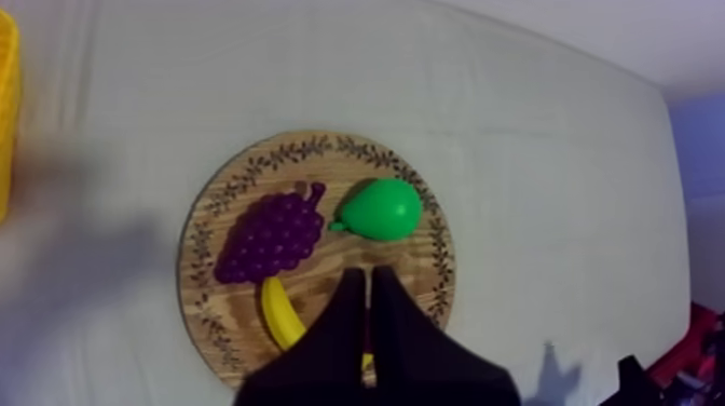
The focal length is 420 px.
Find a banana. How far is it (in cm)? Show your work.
Pixel: (273, 300)
Endpoints: (265, 319), (291, 305)
Size in the image = √((291 - 265)² + (319 - 305)²) = 30 px
Real size ≈ 2.9 cm
Depth = focal length · real size / size in the image = 420 · 2.9 / 30 = 40.6 cm
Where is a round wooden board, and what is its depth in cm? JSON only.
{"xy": [303, 157], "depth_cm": 45.1}
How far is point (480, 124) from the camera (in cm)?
58.7
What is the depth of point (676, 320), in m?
0.791
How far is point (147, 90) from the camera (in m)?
0.396
